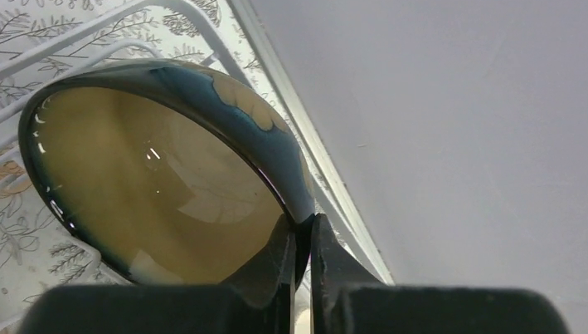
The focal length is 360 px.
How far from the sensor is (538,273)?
355 mm

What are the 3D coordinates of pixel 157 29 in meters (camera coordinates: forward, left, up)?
(0.271, 0.101, 0.101)

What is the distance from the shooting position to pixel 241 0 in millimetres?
329

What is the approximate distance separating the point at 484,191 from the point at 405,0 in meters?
0.190

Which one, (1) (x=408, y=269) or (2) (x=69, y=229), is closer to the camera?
(2) (x=69, y=229)

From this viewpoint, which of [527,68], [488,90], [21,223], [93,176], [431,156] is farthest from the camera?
[431,156]

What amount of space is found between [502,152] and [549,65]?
8.2 centimetres

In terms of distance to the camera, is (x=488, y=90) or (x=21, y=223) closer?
(x=21, y=223)

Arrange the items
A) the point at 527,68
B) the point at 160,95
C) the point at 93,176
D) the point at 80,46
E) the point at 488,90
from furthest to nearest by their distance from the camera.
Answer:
the point at 488,90 > the point at 527,68 > the point at 80,46 > the point at 93,176 > the point at 160,95

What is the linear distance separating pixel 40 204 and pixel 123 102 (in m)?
0.111

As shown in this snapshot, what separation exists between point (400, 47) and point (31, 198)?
288 mm

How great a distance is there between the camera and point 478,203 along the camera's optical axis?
349 mm

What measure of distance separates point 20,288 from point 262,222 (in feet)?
0.484

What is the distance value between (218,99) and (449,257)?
1.269 feet

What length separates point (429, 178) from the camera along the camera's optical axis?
14.45 inches

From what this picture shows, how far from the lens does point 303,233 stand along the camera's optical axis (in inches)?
4.67

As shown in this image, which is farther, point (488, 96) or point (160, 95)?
point (488, 96)

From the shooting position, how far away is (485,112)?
11.63 inches

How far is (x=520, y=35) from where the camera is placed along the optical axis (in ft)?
0.823

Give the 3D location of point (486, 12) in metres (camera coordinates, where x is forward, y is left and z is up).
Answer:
(0.255, -0.139, 0.111)

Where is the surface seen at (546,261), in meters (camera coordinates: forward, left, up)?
(0.341, -0.250, -0.093)

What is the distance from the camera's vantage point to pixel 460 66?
287mm

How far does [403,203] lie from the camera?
40.6 cm
